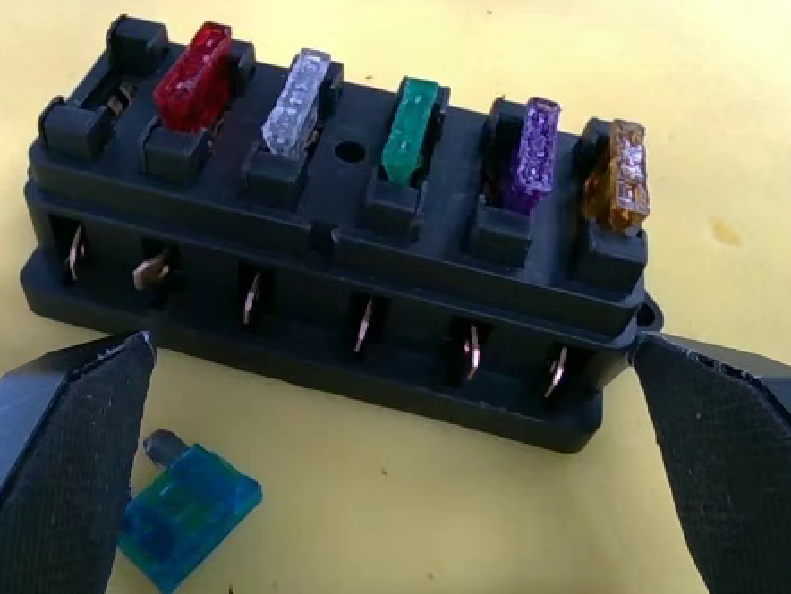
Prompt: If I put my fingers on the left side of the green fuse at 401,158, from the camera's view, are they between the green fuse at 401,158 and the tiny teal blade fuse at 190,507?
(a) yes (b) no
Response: (a) yes

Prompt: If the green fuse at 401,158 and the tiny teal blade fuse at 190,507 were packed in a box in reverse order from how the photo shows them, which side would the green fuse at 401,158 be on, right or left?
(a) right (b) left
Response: (b) left

